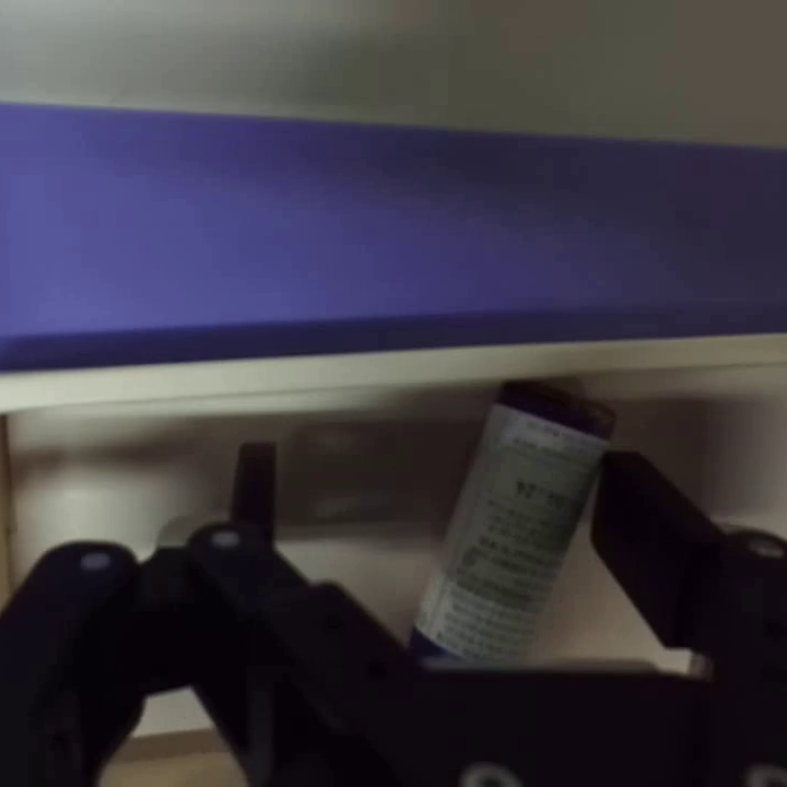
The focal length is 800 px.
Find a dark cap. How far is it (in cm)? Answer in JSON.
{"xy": [556, 409], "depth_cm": 16.3}
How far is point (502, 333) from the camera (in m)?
0.178
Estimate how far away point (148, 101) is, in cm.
16.5
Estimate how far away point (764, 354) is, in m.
0.164
